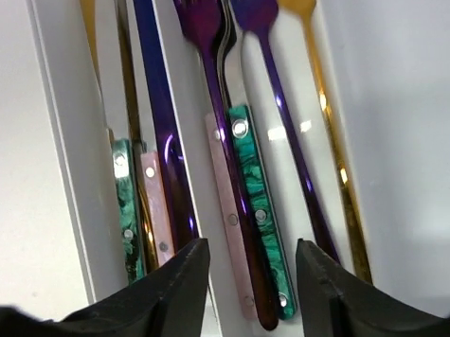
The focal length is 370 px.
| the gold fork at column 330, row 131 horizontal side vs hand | right |
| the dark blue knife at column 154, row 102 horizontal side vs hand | left |
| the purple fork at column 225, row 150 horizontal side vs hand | left |
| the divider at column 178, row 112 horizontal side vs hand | left |
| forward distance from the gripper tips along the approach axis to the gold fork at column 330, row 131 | 6.6 cm |
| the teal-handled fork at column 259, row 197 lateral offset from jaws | right: 0.4 cm |
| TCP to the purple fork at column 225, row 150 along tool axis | 7.0 cm |
